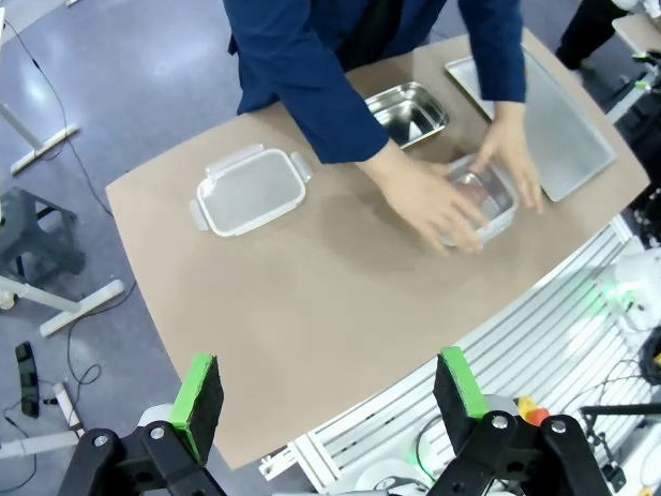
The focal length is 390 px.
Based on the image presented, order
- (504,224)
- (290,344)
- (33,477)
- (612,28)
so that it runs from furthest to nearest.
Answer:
(612,28) → (33,477) → (504,224) → (290,344)

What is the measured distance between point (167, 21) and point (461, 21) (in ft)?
6.140

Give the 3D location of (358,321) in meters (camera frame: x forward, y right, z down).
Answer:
(0.646, 0.047, 0.124)

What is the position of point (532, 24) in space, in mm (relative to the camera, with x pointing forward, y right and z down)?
(2195, 1450, -1609)

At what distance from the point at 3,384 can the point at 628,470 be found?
8.144ft

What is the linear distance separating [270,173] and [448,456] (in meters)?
0.671

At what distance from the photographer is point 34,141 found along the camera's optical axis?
159.2 cm

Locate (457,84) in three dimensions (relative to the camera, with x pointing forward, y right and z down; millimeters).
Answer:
(824, 298, -384)

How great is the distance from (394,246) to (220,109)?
1487mm

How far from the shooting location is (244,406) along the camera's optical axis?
591 mm

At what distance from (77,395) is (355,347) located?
1432 millimetres

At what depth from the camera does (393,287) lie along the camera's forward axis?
26.25 inches

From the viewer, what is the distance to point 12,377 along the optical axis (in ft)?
4.391

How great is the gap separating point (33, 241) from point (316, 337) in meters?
1.250

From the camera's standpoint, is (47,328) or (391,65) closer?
(391,65)

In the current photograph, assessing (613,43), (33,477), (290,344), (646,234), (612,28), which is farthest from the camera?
(613,43)

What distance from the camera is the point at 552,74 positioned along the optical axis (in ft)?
2.820

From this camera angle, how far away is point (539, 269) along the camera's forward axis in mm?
692

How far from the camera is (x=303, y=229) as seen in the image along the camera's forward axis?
0.691 metres

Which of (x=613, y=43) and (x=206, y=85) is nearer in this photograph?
(x=206, y=85)

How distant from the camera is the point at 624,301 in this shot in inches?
31.17

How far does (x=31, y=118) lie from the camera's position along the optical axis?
5.793ft

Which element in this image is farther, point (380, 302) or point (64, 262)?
point (64, 262)
